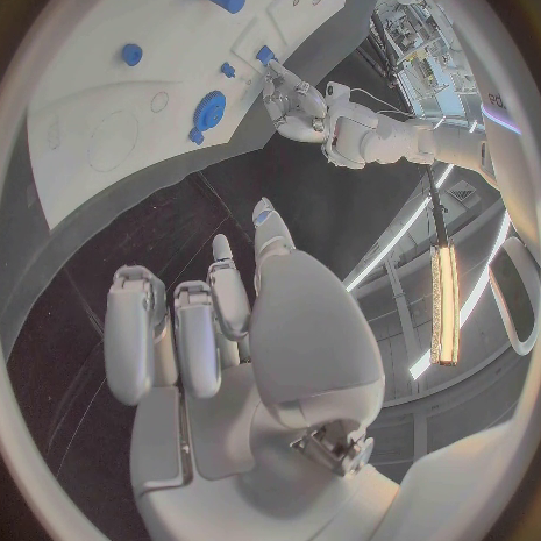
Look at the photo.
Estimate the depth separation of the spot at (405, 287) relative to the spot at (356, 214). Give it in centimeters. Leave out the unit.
116.0
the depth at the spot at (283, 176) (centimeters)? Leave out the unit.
94.4
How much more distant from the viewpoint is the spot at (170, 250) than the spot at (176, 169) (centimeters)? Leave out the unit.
41.4
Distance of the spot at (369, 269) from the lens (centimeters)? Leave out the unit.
222.4
